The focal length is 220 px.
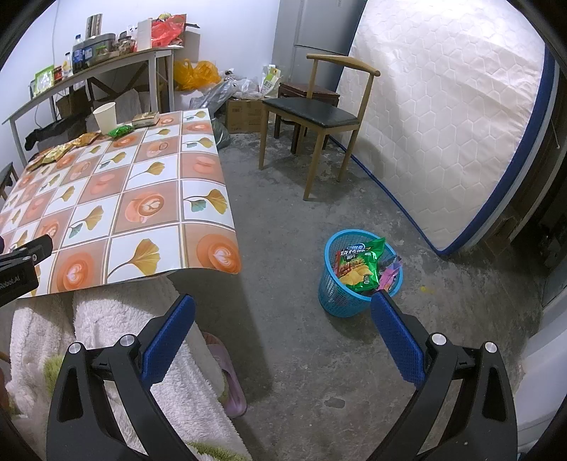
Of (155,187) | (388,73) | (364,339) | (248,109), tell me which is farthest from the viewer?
(248,109)

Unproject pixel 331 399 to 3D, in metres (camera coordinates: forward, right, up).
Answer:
(0.496, 0.148, -0.486)

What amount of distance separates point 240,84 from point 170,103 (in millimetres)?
538

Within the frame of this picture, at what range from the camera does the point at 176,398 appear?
0.543ft

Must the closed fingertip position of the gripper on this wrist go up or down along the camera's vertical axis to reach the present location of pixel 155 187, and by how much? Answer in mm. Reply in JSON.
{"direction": "up", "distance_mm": 107}

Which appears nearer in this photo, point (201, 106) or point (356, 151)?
point (201, 106)

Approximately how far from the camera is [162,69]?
1.155 meters

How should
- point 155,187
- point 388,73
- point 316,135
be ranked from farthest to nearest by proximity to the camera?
point 316,135, point 388,73, point 155,187

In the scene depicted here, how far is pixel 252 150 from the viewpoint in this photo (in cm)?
137.6

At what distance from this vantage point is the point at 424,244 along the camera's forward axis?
0.990 m

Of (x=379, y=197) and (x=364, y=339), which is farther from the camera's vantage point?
(x=379, y=197)

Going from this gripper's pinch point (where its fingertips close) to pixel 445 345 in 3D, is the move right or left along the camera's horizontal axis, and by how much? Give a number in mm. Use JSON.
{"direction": "right", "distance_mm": 63}

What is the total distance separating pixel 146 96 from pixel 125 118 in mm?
233

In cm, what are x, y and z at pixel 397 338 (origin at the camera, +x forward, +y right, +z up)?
(7.8, 5.1, -4.6)

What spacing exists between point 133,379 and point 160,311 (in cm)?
22.6

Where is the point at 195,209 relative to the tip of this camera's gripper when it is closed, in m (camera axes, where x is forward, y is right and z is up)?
(0.139, -0.114, 0.070)

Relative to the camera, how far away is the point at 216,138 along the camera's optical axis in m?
1.261

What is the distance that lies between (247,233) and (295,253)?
21.4 cm

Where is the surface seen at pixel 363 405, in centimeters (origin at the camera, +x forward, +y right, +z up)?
(47.8, 25.3, -52.4)

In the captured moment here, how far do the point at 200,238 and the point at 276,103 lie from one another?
91.5 cm

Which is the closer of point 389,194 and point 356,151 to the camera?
point 389,194

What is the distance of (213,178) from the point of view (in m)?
0.335

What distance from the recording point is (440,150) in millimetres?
827

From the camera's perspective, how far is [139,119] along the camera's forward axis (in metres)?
0.439

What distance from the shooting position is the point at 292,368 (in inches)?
21.98

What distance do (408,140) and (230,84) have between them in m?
1.237

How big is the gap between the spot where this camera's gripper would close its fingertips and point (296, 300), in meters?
0.617
